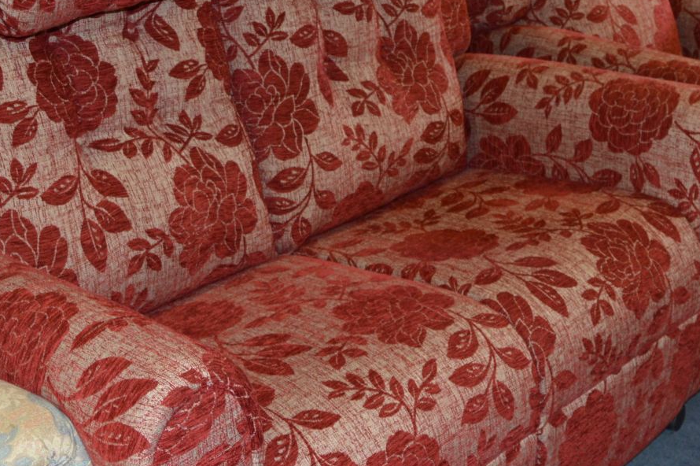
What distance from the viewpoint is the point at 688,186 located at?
187 cm

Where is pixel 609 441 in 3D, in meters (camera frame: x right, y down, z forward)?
(0.40, 0.32, 1.78)

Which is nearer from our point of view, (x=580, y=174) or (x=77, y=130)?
(x=77, y=130)

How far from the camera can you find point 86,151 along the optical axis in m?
1.58

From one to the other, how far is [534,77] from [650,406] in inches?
24.6

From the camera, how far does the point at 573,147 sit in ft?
6.57

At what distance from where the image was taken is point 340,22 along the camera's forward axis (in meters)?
1.90

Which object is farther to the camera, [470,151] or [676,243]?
[470,151]

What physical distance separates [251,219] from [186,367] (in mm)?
598

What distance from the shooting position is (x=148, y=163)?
1.61m

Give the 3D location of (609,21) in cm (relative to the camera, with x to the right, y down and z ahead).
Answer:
(55, -44, 237)

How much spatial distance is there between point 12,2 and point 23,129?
0.17 m

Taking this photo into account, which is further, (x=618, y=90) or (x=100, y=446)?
(x=618, y=90)

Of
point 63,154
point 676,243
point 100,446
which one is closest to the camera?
point 100,446

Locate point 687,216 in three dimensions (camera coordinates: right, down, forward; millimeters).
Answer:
(561, -27, 1876)

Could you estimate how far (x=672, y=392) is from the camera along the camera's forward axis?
1.91 meters

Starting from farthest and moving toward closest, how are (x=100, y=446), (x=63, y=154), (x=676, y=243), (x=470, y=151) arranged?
(x=470, y=151)
(x=676, y=243)
(x=63, y=154)
(x=100, y=446)

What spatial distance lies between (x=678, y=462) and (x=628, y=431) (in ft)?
0.74

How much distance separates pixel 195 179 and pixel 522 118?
68cm

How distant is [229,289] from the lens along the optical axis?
1686mm

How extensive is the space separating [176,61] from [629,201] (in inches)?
30.8

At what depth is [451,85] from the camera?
205 cm

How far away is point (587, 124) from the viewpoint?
1.98 m
